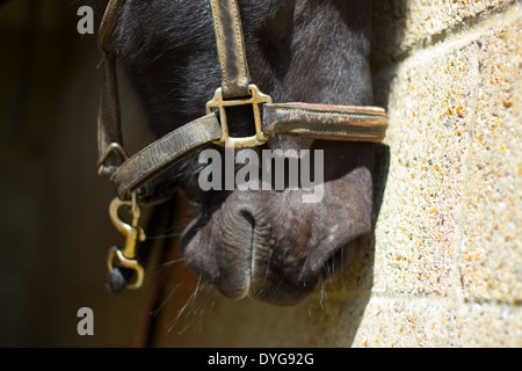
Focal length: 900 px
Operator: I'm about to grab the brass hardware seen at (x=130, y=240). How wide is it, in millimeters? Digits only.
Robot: 30
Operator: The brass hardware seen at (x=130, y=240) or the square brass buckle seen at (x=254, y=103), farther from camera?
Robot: brass hardware
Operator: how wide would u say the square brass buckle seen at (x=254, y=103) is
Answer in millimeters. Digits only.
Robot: 45
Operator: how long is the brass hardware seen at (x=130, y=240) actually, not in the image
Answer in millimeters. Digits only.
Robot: 72
